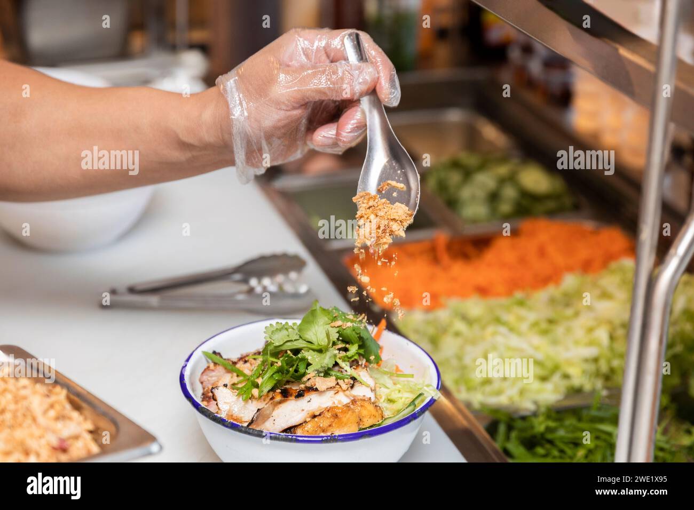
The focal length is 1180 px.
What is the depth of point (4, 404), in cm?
73.6
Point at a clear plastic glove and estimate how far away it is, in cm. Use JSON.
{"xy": [302, 98], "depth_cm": 83.9}
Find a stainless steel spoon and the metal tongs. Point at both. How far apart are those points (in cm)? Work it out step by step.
Stainless steel spoon: pixel (383, 145), depth ≈ 78.4 cm
Metal tongs: pixel (226, 288), depth ≈ 93.8 cm
Offset across the image ≈ 15.6 cm
Depth offset = 93.8 - 78.4 = 15.4 cm
Distance = sqrt(offset across the image^2 + depth offset^2) = sqrt(15.6^2 + 15.4^2) = 21.9 cm
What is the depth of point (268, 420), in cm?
72.2
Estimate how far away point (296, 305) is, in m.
0.91
